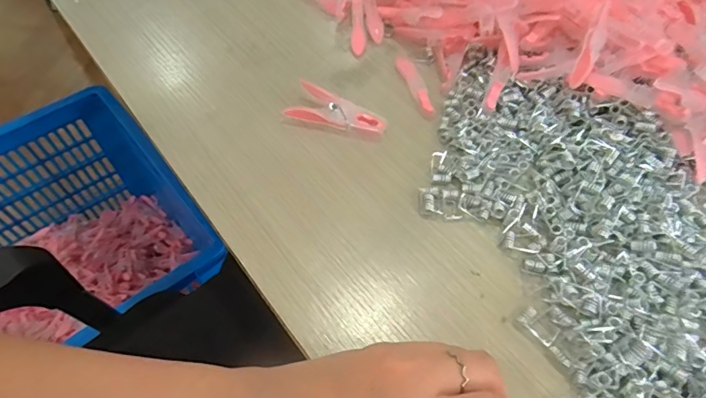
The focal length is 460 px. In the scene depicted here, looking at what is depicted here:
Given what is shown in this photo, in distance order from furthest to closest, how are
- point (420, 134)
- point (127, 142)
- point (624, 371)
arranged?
point (127, 142), point (420, 134), point (624, 371)

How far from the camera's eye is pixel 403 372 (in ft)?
0.618

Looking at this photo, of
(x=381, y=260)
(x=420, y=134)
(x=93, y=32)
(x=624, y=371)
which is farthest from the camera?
(x=93, y=32)

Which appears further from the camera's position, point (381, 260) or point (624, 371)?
point (381, 260)

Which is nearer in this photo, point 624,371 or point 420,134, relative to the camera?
point 624,371

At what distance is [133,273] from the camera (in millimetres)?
924

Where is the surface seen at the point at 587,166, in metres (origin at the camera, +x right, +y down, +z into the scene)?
(0.166, -0.023, 0.324)

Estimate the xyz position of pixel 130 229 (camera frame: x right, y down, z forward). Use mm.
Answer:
(-506, 70, 1035)

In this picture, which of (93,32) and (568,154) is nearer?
(568,154)

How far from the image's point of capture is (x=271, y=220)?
12.33 inches

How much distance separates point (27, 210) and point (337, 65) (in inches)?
33.52

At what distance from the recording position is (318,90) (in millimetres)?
369

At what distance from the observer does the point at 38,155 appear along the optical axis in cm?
87.3

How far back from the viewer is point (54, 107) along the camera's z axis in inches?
32.78

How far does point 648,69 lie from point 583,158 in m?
0.102

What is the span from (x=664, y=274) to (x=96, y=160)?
39.62 inches

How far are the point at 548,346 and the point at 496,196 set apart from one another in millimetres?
104

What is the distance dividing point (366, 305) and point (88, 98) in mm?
802

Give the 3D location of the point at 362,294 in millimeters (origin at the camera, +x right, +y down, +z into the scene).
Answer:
(6, 60, 285)

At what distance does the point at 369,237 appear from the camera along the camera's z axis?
12.21 inches

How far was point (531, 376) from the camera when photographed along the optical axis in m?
0.259

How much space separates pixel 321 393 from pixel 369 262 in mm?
120

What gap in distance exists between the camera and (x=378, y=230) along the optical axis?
1.029 feet
